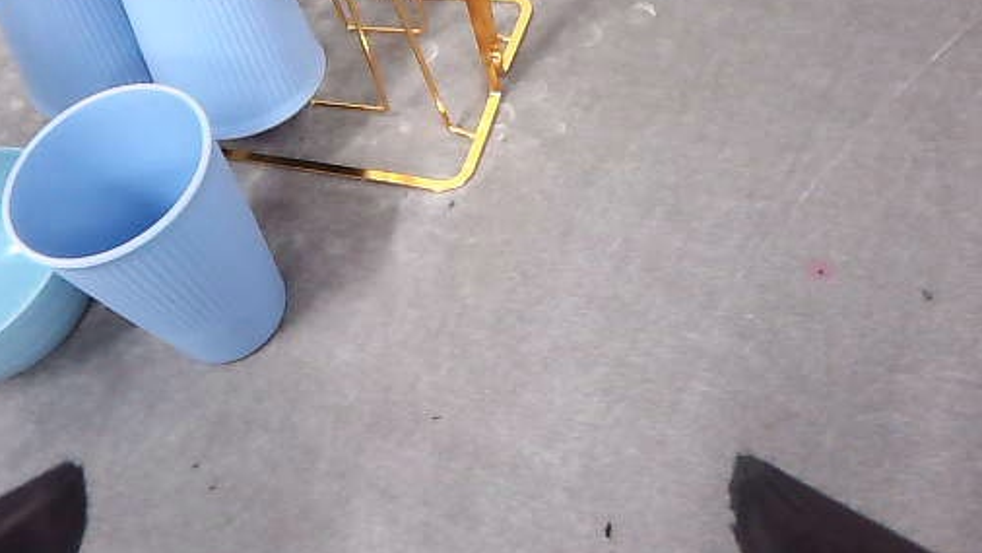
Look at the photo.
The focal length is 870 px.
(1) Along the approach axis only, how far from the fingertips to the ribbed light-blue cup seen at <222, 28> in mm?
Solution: 277 millimeters
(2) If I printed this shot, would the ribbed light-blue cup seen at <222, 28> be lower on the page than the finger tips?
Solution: No
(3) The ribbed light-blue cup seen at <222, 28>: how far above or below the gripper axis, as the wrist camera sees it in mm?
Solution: Up: 37 millimeters
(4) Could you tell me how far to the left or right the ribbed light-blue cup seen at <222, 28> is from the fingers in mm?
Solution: Left: 78 millimeters
